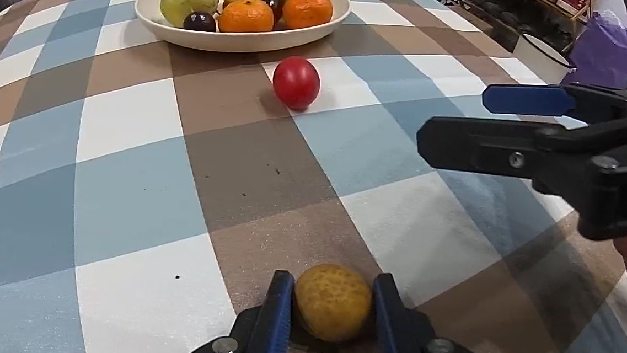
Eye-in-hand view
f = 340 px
(1) The purple bag at x=607, y=47 should sit in the middle of the final image. Adding canvas is not allowed, only trimming: which side, left or right?
Solution: left
(2) Is it correct to say that the red tomato at x=295, y=83 sits nearer to the camera than the small bumpy yellow fruit at x=334, y=309?
Solution: no
